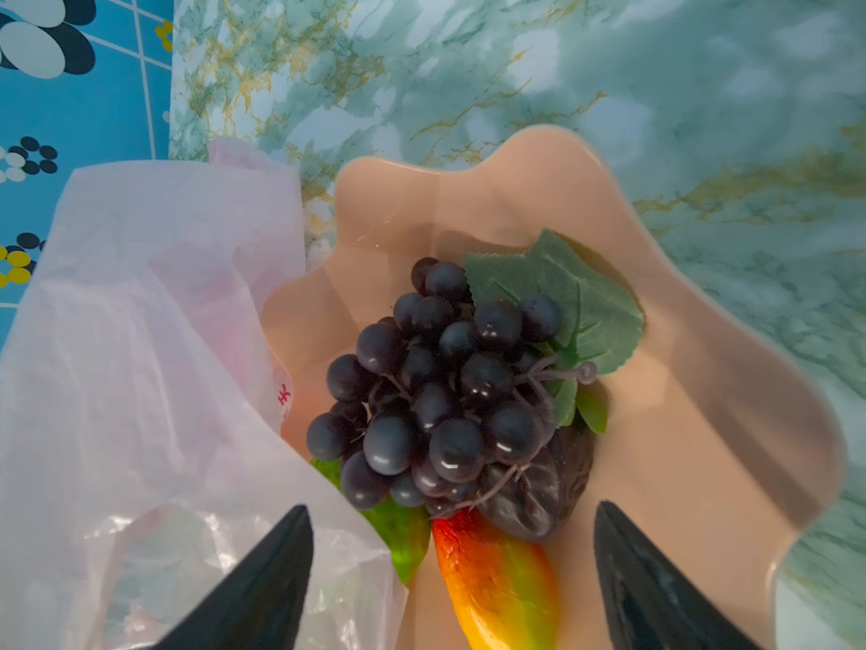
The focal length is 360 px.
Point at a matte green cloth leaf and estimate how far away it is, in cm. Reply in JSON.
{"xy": [577, 316], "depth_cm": 13.3}
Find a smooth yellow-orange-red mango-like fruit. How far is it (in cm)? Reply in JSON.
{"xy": [498, 585], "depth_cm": 15.0}
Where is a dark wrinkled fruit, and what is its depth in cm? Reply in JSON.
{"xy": [549, 490], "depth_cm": 13.7}
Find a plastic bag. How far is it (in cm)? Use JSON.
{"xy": [128, 366], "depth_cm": 11.1}
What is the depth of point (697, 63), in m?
0.147
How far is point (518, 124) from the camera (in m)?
0.190
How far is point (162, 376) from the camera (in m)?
0.109
